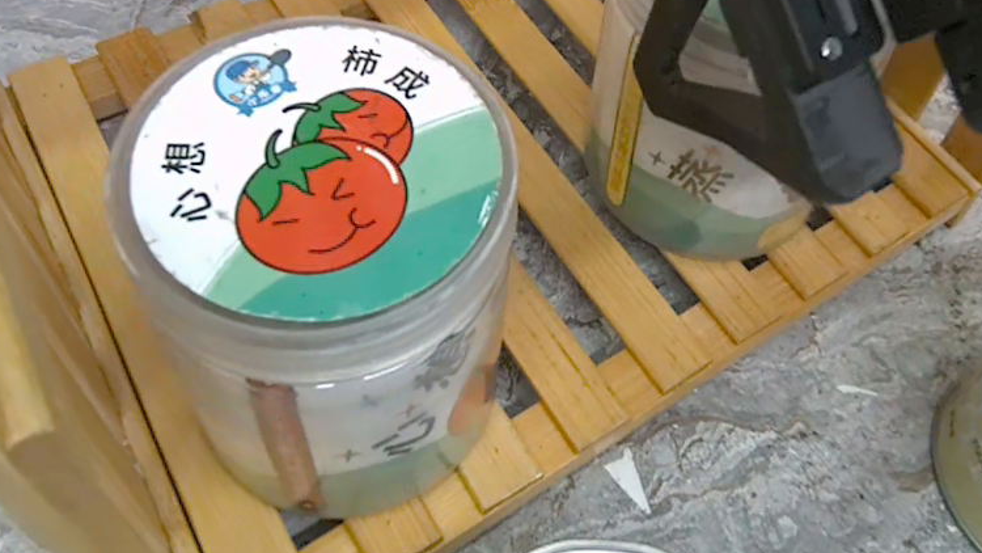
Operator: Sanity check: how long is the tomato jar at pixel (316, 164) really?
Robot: about 11.0 centimeters
